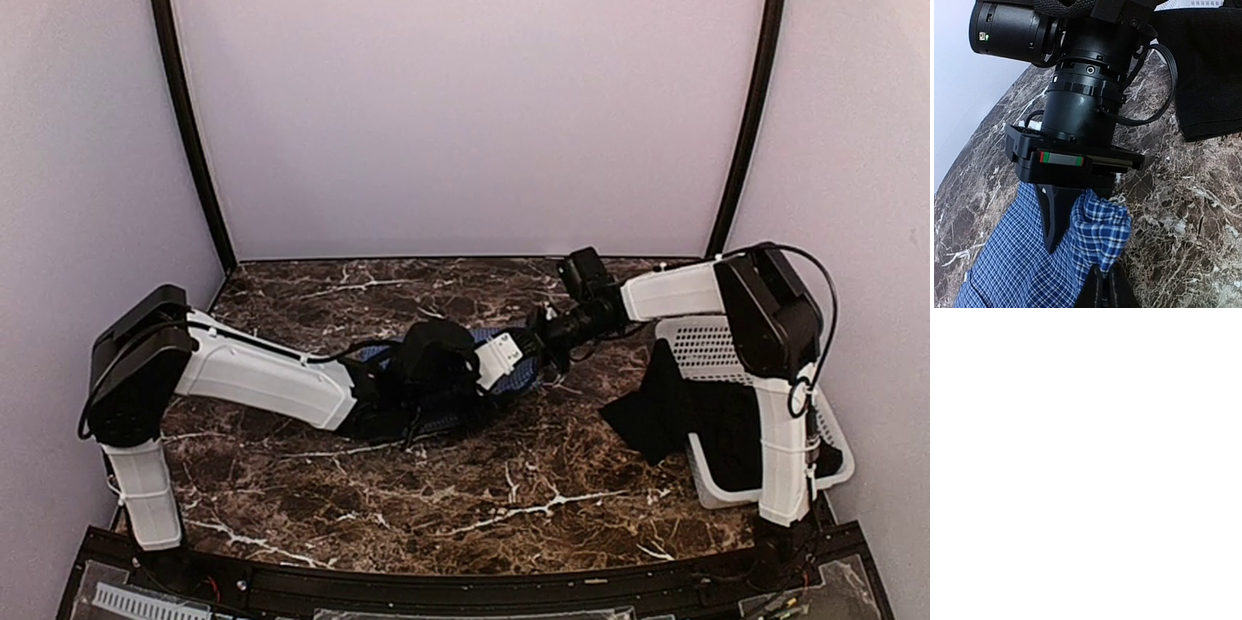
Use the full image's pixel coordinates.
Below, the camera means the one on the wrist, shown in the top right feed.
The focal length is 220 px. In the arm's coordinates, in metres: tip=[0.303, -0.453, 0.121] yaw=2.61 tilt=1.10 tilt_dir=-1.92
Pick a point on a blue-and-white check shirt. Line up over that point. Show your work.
Blue-and-white check shirt: pixel (1004, 270)
Spot straight below the gripper: (1146, 282)
Error right in the picture ≈ -0.138 m
Error up in the picture ≈ 0.008 m
Picture right, in the arm's axes = (cos(yaw), sin(yaw)) = (cos(2.61), sin(2.61)) = (-0.862, 0.507)
Picture up, in the arm's axes = (-sin(yaw), cos(yaw)) = (-0.507, -0.862)
Move = error right * picture right + error up * picture up = -0.138 * (-0.862, 0.507) + 0.008 * (-0.507, -0.862) = (0.115, -0.077) m
Target = tip + move = (0.303, -0.453) + (0.115, -0.077) = (0.418, -0.530) m
Distance to move = sqrt(0.115^2 + (-0.077)^2) = 0.138 m
Already lined up (within 0.02 m)? 0.138 >= 0.02, so no
